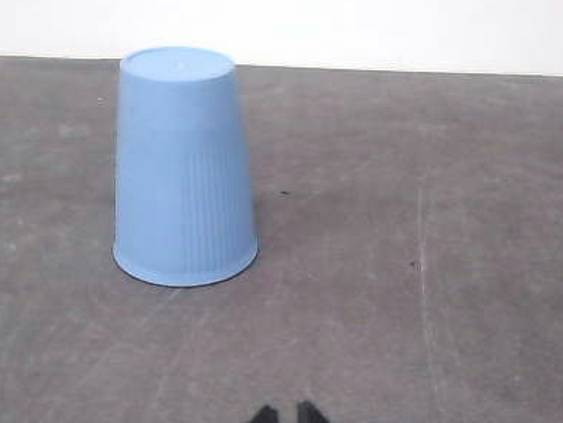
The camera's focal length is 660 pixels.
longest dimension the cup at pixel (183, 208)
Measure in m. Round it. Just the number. 0.12
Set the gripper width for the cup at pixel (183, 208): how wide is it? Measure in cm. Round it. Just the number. 7
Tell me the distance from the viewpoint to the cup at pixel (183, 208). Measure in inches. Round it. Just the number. 13
